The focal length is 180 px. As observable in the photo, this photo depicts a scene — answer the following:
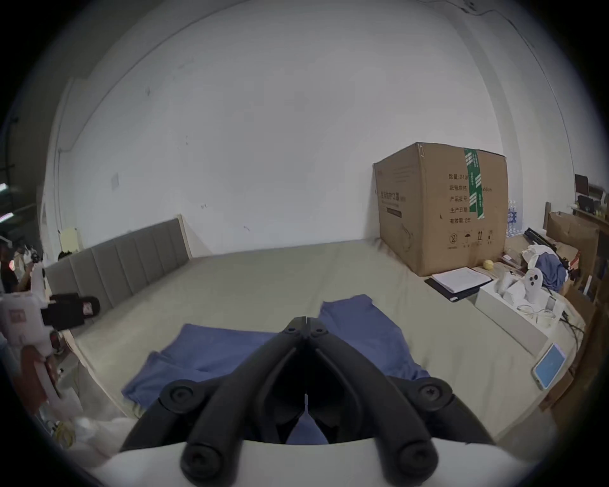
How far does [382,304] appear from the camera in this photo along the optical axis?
489 millimetres

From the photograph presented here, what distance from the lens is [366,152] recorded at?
1.03 metres

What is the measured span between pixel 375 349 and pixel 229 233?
1230 millimetres

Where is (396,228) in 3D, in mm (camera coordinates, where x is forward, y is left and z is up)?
(840, -468, 77)

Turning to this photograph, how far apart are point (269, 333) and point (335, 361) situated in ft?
1.41

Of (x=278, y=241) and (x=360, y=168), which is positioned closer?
(x=360, y=168)

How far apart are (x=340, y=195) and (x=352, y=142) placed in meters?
0.37

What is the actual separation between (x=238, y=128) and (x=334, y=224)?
967mm

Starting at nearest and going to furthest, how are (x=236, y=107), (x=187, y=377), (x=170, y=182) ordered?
(x=187, y=377), (x=236, y=107), (x=170, y=182)

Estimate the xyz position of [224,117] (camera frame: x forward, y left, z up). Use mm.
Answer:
(1035, 589, 936)

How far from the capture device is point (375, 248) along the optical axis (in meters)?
0.97

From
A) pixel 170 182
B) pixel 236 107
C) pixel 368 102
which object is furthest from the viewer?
pixel 170 182

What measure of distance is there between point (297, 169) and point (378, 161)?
0.54 m

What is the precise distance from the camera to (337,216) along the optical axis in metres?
1.18

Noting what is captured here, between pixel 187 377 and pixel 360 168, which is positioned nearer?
pixel 187 377

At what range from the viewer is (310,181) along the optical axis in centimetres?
112.9

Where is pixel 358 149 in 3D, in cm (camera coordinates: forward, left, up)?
(103.2, -35.4, 61.3)

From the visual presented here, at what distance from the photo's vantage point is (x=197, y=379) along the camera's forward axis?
27.9cm

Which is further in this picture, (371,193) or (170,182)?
(170,182)

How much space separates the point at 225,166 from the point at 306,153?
0.58 m

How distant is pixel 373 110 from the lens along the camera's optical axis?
0.93 m

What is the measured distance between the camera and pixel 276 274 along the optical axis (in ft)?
2.68

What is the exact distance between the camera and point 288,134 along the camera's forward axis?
1.05 m
